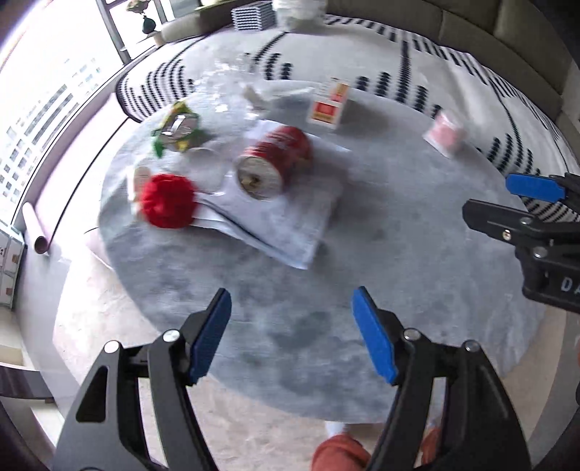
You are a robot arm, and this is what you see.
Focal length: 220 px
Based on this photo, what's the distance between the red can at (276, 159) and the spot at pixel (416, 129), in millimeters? 300 mm
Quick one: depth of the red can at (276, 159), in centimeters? 22.4 cm
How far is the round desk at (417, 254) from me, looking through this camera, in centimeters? 25.5 cm
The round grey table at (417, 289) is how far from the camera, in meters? 0.238 m
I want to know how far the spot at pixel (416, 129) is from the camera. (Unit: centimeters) 33.6 cm
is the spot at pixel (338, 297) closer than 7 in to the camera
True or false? false
